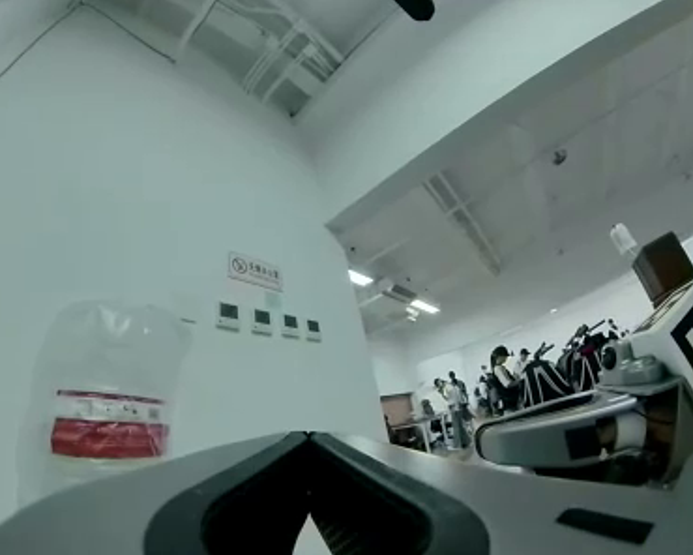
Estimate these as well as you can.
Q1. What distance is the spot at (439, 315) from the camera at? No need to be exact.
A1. Roughly 6.3m.

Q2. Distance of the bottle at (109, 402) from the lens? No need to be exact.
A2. Roughly 0.3m.

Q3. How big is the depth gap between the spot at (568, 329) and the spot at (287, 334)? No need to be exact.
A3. Roughly 3.9m.

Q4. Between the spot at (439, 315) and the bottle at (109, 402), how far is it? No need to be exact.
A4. Roughly 6.5m.

